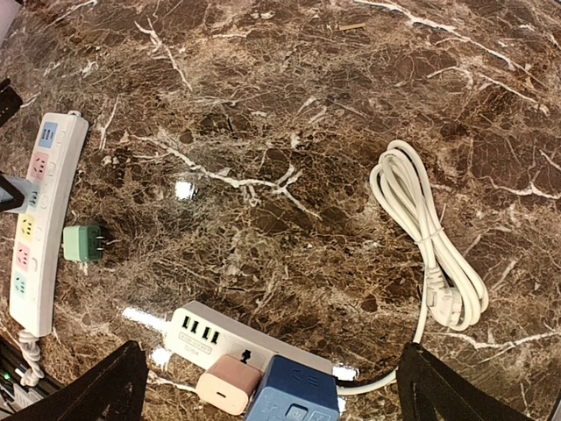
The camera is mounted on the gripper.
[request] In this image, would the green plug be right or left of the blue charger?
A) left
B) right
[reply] A
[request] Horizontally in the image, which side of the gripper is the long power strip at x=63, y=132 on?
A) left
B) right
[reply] A
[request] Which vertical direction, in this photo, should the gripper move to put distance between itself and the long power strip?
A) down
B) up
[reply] A
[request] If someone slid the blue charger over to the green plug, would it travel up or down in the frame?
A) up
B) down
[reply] A
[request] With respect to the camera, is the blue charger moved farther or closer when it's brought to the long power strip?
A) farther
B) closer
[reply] A
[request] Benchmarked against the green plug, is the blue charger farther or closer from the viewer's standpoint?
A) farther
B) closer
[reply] B
